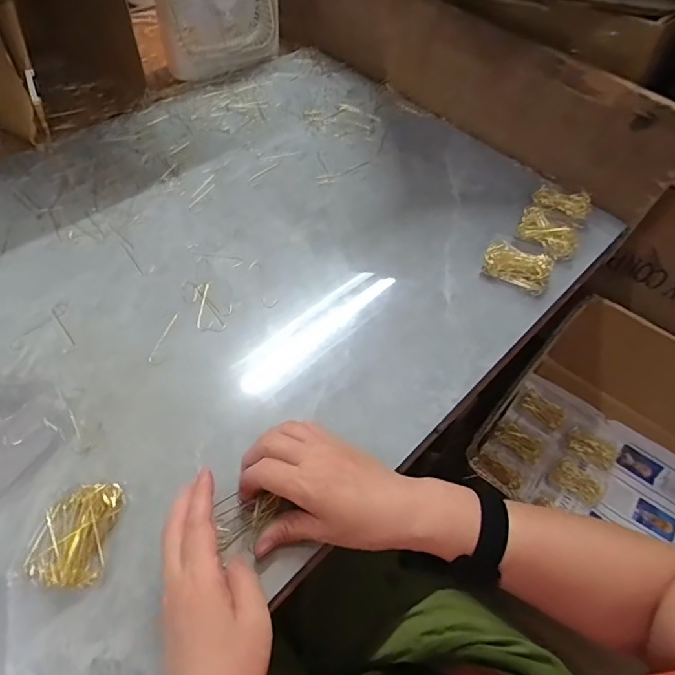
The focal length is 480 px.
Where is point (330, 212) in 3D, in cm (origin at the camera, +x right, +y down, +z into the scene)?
(-0.8, -15.4, 58.9)

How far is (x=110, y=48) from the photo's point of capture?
26.47 inches

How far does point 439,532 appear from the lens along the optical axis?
33.8 cm

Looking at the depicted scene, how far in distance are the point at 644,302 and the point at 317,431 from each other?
24.10 inches

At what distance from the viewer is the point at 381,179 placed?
2.116ft

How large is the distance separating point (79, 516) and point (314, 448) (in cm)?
17.9

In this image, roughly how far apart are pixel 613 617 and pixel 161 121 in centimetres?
74.8

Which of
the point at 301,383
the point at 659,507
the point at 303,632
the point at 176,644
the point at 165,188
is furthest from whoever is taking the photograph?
the point at 659,507

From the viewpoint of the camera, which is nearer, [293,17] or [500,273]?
[500,273]

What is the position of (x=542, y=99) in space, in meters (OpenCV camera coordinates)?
(0.274, -0.318, 0.638)

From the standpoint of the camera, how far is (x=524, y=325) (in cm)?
52.2

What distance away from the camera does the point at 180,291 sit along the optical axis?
498 millimetres

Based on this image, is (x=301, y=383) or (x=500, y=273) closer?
(x=301, y=383)

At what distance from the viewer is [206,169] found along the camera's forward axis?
628 millimetres

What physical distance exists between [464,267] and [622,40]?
0.375m

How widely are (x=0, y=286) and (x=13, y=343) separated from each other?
0.083 meters

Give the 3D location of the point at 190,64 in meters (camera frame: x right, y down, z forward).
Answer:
(-0.240, -0.446, 0.780)

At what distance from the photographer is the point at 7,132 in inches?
24.92

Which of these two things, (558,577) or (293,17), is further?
(293,17)

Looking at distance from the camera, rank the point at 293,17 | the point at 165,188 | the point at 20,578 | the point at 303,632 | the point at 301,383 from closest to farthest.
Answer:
the point at 20,578
the point at 301,383
the point at 303,632
the point at 165,188
the point at 293,17

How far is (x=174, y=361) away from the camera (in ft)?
1.469

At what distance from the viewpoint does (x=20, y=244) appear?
0.522m

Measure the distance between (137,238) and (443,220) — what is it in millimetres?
367
